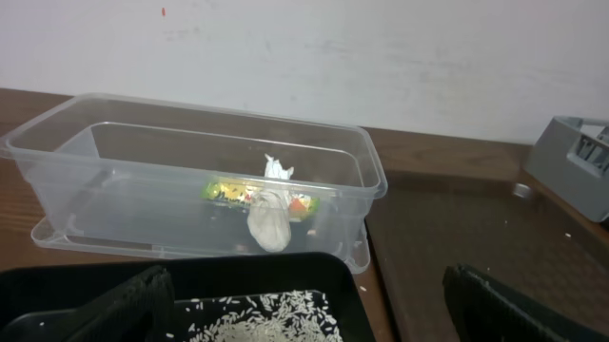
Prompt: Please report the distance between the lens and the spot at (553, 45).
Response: 56.0 centimeters.

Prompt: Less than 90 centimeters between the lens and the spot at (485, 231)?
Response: Yep.

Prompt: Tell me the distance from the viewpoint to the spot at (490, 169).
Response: 54.2 centimeters.

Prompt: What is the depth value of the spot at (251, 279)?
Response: 26.3 centimeters.

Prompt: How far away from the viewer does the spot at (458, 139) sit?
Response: 64.1 centimeters.

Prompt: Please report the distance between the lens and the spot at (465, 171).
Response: 52.5 centimeters.

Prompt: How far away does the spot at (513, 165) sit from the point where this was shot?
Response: 57.1 centimeters.

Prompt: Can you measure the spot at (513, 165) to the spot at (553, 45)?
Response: 23.1 centimeters.

